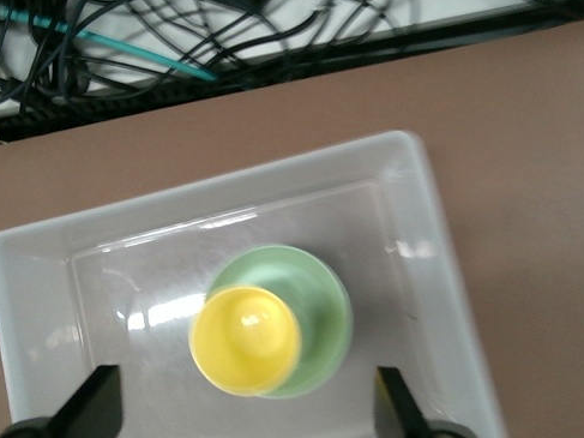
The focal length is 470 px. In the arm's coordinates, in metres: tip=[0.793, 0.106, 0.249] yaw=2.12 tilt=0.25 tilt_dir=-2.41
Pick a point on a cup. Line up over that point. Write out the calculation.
Cup: at (244, 345)
Where the gripper would land: (273, 351)
Offset right in the image ≈ -0.020 m
Offset up in the image ≈ 0.003 m
Image right, in the arm's axes = (cos(yaw), sin(yaw)) = (cos(2.12), sin(2.12)) = (-0.522, 0.853)
Image up, in the arm's axes = (-sin(yaw), cos(yaw)) = (-0.853, -0.522)
Move = offset right × image right + offset up × image up = -0.020 × (-0.522, 0.853) + 0.003 × (-0.853, -0.522) = (0.008, -0.019) m
Target = tip + move = (0.793, 0.106) + (0.008, -0.019) = (0.801, 0.087) m
Distance to move = √(0.008² + (-0.019)²) = 0.021 m
Lined up before moving (within 0.02 m)? 0.021 ≥ 0.02, so no
